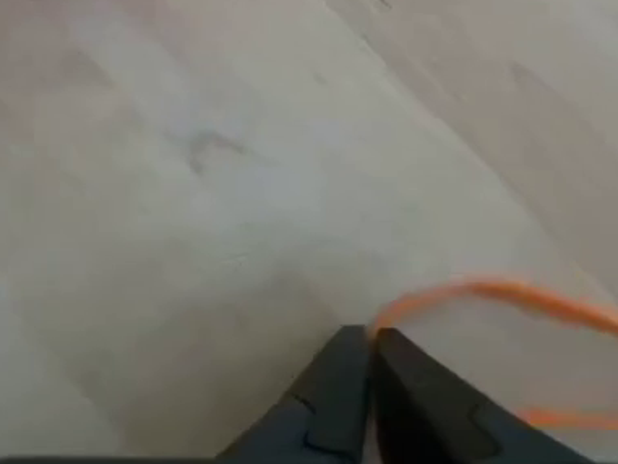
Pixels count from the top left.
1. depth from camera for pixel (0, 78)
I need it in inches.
3.8 in
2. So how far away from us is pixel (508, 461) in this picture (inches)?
2.2 in
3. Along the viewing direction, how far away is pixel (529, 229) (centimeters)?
10.0 cm
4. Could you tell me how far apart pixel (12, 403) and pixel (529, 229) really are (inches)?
3.9 in
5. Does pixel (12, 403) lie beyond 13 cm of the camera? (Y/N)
N
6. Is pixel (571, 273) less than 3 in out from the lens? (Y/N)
N
